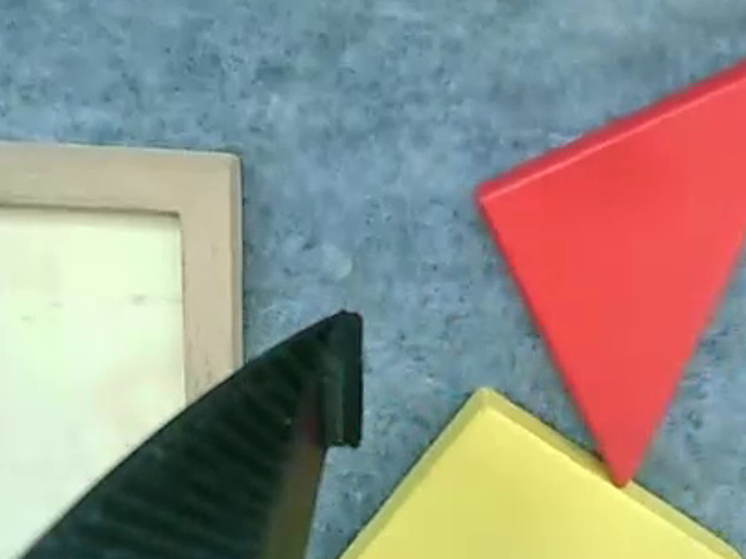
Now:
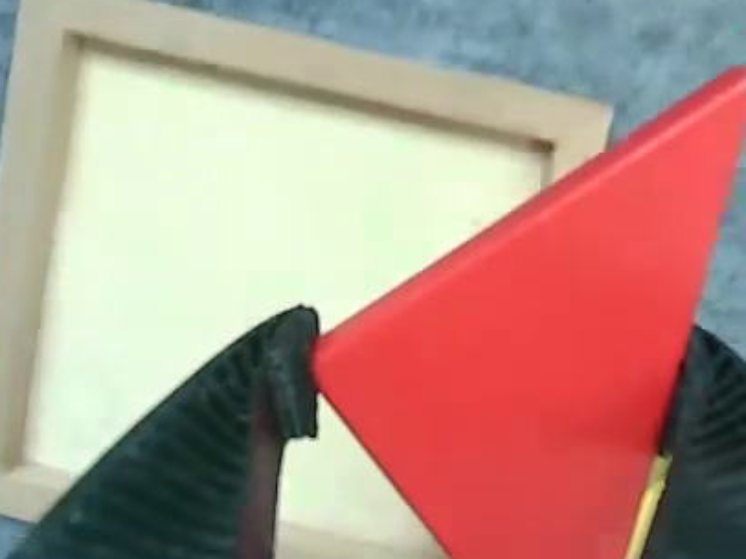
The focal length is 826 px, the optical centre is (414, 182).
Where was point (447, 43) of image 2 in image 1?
[60, 115]
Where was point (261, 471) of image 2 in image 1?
on the gripper
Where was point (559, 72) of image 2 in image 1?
[184, 124]
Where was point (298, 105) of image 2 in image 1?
out of view
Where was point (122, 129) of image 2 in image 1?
out of view
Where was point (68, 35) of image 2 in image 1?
out of view
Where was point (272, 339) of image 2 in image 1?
on the gripper
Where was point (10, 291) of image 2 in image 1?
out of view
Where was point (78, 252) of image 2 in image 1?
out of view
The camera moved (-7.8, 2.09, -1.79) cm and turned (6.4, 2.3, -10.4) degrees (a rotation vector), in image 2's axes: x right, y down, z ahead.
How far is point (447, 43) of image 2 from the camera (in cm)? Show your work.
Match in image 1: (60, 115)
Lens distortion: small
With the camera's turn undone = (60, 115) rotated by (-6.4, -2.3, 10.4) degrees = (33, 140)
Shift in x = 33 − 447 = -414 px
Pixels from centre = 33 − 414 = -381 px
Depth = (focal length × move right − pixels from centre × move ahead) / shift = (826 × (-7.8) − (-381) × (-1.79)) / (-414) = (-6442.8 − 681.99) / (-414) = -7124.79 / (-414) = 17.2 cm
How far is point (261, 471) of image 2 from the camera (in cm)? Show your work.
Match in image 1: it moves with the camera, so can't triangulate
Depth by eye ≈ 9.4 cm
